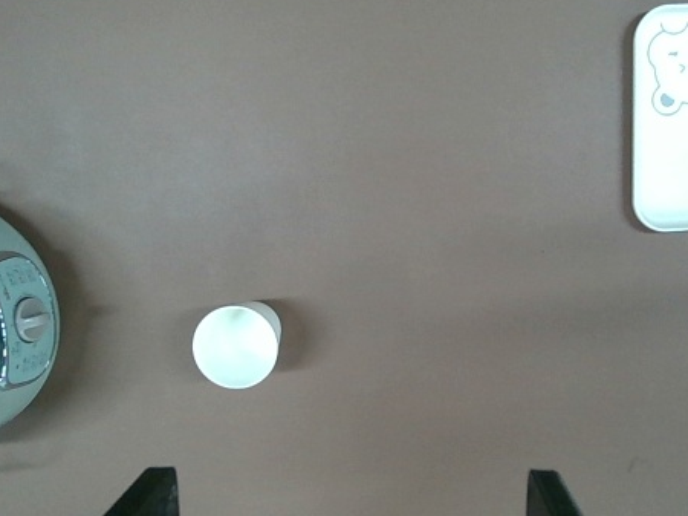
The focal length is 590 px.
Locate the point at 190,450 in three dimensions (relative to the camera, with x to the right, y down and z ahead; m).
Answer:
(-0.164, 0.207, 0.643)

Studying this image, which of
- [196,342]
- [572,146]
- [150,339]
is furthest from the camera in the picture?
[150,339]

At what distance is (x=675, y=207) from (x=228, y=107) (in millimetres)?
464

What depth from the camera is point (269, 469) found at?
25.19 inches

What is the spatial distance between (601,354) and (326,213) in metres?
0.326

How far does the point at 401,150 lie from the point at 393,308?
16.1cm

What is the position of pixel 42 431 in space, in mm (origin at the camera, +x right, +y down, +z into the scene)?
(-322, 185, 650)

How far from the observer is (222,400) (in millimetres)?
636

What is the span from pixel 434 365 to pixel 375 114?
265 millimetres

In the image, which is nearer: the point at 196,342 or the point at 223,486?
the point at 196,342

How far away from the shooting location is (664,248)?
592mm

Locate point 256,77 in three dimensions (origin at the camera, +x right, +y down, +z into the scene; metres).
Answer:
(-0.086, -0.178, 0.600)

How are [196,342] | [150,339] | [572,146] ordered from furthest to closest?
1. [150,339]
2. [572,146]
3. [196,342]

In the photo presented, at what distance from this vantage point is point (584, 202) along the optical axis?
0.592 metres

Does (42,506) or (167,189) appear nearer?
(167,189)

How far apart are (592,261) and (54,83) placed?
57.1 cm

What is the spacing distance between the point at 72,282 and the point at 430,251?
37.1 centimetres

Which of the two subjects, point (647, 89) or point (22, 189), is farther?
point (22, 189)

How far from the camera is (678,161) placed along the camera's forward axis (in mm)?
579

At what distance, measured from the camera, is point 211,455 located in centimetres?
64.2

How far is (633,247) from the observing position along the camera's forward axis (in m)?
0.593

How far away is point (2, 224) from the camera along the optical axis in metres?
0.594

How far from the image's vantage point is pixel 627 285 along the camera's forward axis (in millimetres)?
598
